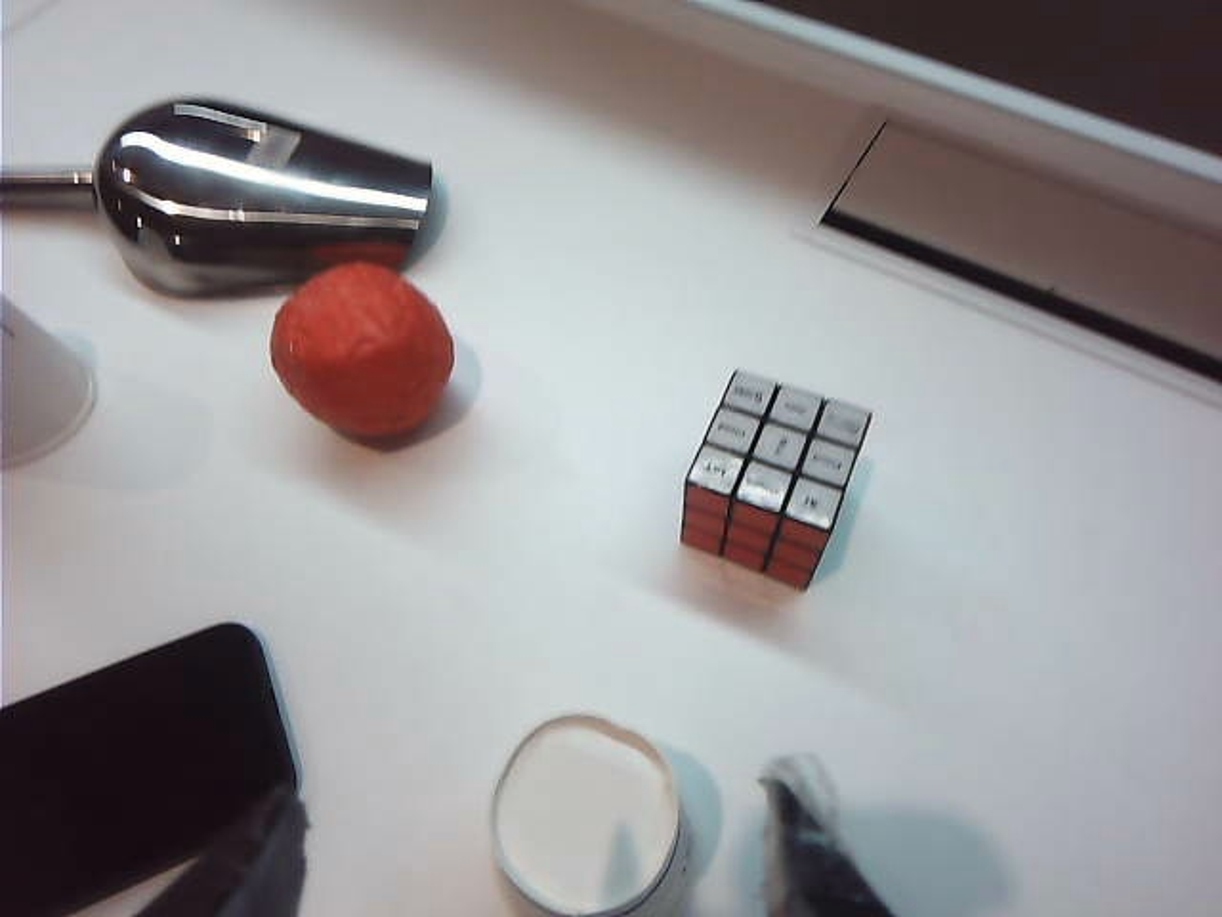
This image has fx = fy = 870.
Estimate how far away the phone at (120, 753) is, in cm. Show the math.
Physical size ≈ 8.1 cm
Endpoints: (89, 675), (167, 869)
Apparent size = √((167 − 89)² + (869 − 675)²) = 209 px
Distance from the camera = focal length × physical size / apparent size = 870 × 8.1 / 209 = 33.7 cm
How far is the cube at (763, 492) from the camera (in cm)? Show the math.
Physical size ≈ 7.6 cm
Endpoints: (738, 563), (800, 390)
Apparent size = √((800 − 738)² + (563 − 390)²) = 184 px
Distance from the camera = focal length × physical size / apparent size = 870 × 7.6 / 184 = 35.9 cm
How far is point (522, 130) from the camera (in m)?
0.507
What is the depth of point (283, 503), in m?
0.387
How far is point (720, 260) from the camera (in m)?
0.456
